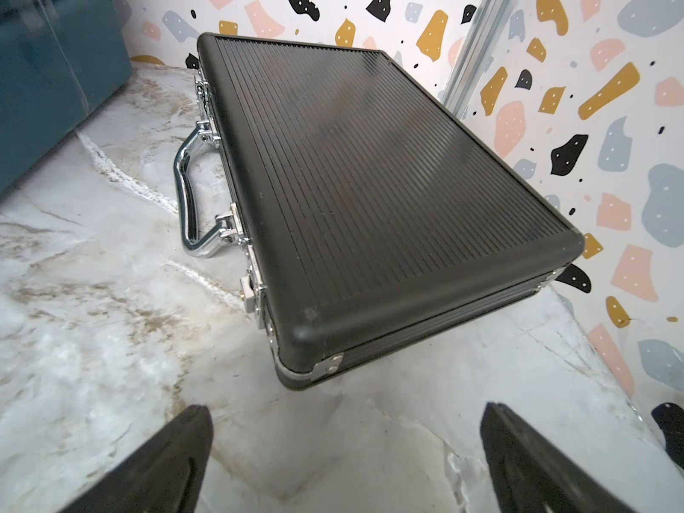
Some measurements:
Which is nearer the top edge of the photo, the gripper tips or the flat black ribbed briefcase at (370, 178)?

the flat black ribbed briefcase at (370, 178)

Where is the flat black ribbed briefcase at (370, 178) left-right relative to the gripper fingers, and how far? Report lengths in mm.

right by 12

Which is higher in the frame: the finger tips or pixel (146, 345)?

pixel (146, 345)

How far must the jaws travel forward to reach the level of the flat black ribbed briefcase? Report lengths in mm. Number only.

116

